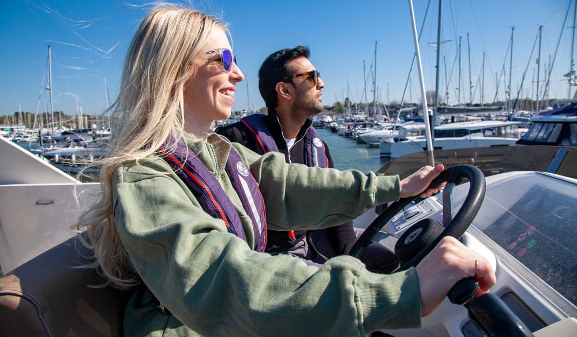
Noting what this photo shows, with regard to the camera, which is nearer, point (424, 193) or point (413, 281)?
point (413, 281)

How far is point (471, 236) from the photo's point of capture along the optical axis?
156 centimetres

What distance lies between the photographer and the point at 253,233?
1.28m

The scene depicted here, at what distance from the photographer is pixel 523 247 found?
144cm

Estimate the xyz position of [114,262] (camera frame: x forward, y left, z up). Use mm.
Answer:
(1233, 597, -324)

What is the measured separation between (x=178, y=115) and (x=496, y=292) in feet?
4.39

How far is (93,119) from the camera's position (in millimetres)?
1618

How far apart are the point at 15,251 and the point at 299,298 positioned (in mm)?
2809

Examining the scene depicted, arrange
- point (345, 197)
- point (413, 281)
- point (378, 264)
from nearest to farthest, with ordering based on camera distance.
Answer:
point (413, 281)
point (345, 197)
point (378, 264)

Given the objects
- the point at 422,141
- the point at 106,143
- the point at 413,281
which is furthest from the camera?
the point at 422,141

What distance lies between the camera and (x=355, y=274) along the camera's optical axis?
718 millimetres

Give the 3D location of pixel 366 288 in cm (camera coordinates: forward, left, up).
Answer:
(71, -15, -24)

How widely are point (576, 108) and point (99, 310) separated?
15.0 meters

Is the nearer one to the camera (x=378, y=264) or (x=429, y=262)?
(x=429, y=262)

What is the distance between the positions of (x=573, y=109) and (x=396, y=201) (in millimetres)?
13973

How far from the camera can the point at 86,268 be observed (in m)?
1.29

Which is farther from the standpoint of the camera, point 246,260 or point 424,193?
point 424,193

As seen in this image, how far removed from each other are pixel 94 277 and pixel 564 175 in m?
3.03

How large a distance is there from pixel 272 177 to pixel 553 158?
2.31m

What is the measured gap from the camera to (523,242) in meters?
1.46

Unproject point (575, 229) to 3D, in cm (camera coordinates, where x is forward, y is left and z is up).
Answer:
(136, -109, -23)

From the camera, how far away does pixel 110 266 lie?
1.23 meters

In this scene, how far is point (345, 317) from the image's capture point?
0.69 m
